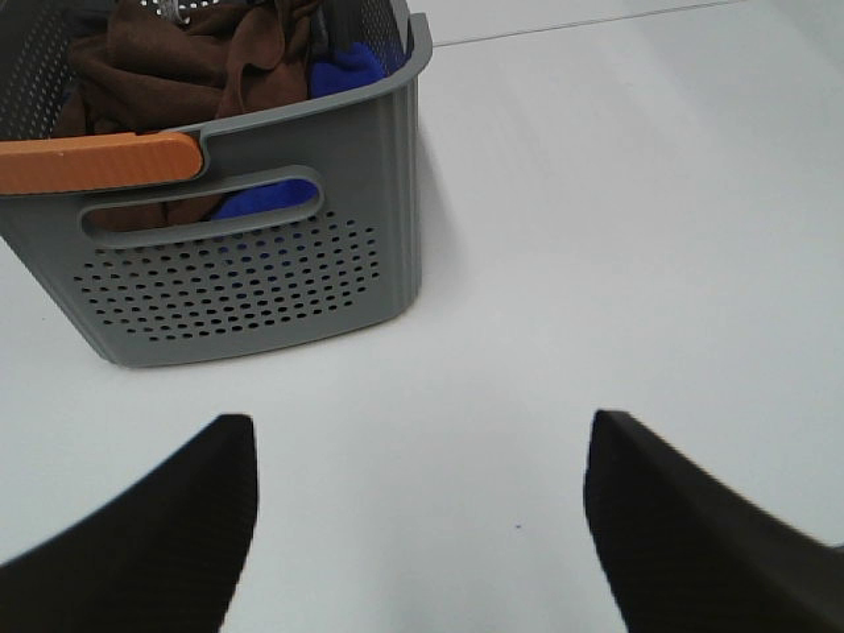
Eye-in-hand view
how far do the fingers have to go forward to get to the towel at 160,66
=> 37.5 centimetres.
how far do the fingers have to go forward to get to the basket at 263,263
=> 25.4 centimetres.
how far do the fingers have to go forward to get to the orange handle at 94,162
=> 19.2 centimetres.
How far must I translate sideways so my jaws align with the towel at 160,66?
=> 17.2 centimetres left.
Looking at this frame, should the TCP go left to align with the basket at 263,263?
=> Yep.
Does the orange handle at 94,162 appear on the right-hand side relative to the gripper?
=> Nope.
